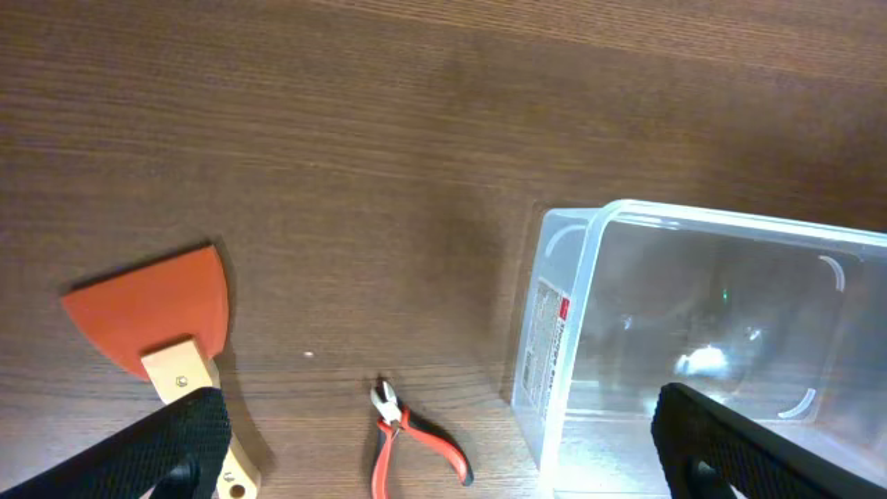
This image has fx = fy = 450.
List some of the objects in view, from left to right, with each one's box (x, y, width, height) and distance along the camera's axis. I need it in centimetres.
orange spatula: [62, 247, 199, 252]; 29.3 cm
red handled pliers: [370, 381, 104, 118]; 32.9 cm
clear plastic bin: [511, 201, 376, 297]; 38.2 cm

